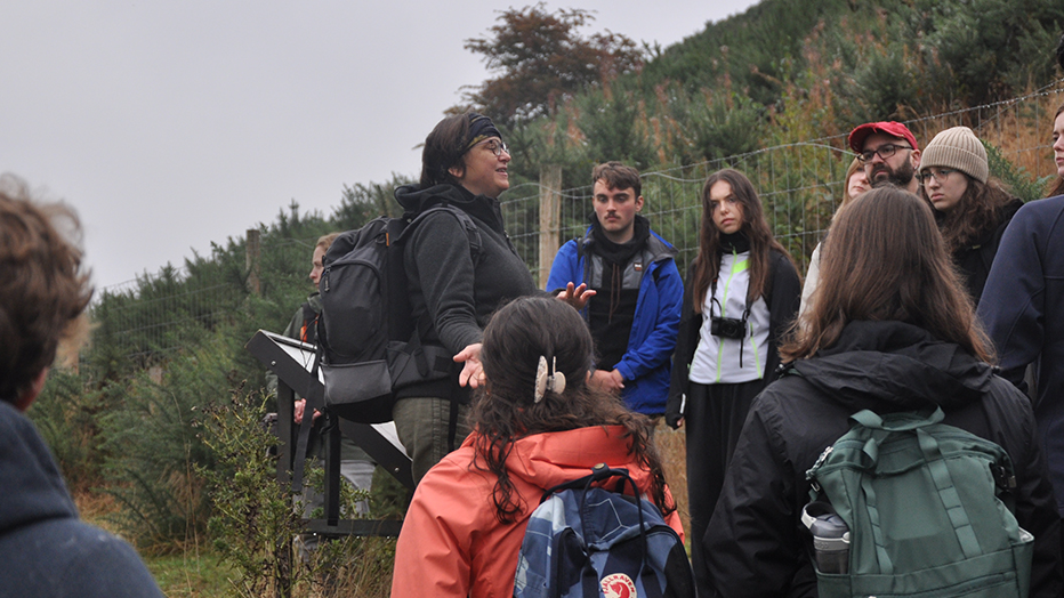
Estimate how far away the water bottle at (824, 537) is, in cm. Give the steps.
Endpoints: (818, 500), (841, 574)
Actual size ~ 14.2 cm
Size in the image = sqrt((841 - 818)**2 + (574 - 500)**2) = 77 px
Focal length ~ 1100 px
Distance = focal length * actual size / size in the image = 1100 * 14.2 / 77 = 202.9 cm
